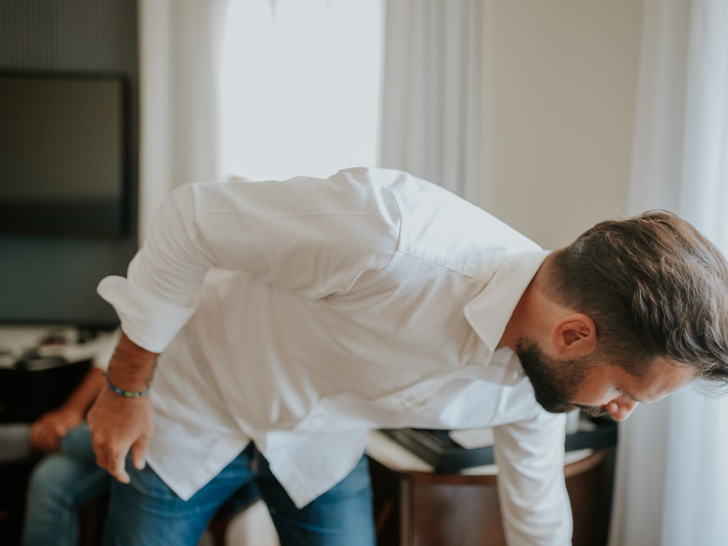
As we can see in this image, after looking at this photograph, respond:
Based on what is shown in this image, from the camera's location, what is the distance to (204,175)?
2.38 m

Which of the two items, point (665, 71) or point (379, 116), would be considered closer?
point (665, 71)

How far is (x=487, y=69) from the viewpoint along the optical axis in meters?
2.03

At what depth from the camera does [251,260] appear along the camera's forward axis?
0.96 m

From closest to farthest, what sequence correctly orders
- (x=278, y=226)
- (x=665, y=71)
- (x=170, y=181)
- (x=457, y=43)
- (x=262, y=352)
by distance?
(x=278, y=226) < (x=262, y=352) < (x=665, y=71) < (x=457, y=43) < (x=170, y=181)

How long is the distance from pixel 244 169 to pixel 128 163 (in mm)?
574

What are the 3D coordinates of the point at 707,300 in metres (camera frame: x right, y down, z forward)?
(0.45, 0.04, 0.79)

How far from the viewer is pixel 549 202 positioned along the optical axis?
1.87 metres

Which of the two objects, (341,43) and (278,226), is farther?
(341,43)

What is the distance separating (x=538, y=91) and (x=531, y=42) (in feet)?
0.52

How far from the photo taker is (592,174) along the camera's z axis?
1734mm

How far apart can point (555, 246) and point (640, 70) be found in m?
0.59

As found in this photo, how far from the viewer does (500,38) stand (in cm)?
199

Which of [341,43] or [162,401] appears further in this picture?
[341,43]

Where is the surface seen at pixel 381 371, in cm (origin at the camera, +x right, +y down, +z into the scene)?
(3, 17, 104)

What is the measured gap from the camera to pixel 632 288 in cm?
81

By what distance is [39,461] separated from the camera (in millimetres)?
2036

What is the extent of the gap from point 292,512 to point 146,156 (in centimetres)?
161

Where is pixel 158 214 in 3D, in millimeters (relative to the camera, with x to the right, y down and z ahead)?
(-343, -97, 1022)

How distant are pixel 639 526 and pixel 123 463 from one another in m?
1.23

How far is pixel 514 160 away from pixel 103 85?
1673 mm

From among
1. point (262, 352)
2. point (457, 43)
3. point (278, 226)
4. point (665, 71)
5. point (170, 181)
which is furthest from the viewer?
point (170, 181)

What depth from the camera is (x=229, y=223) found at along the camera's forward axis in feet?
3.08
